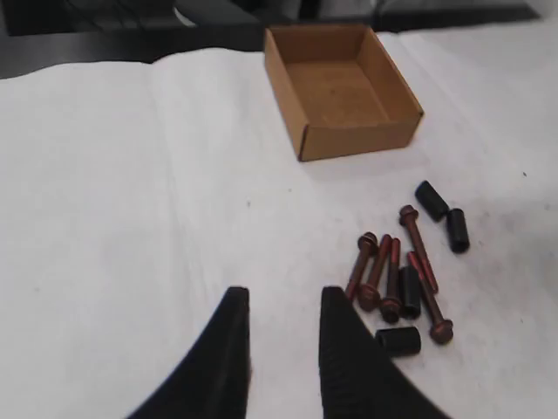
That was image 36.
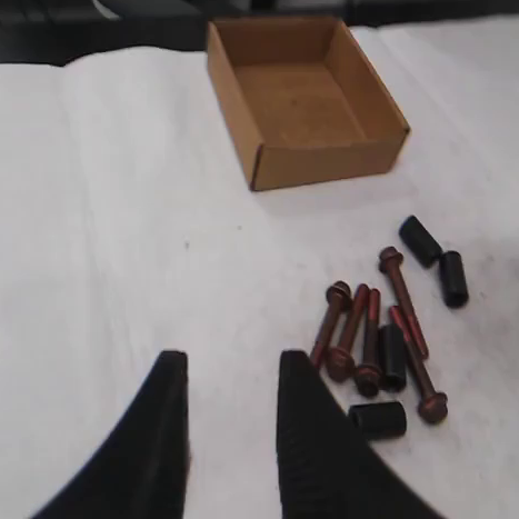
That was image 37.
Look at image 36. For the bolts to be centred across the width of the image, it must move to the left.
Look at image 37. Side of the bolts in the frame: right.
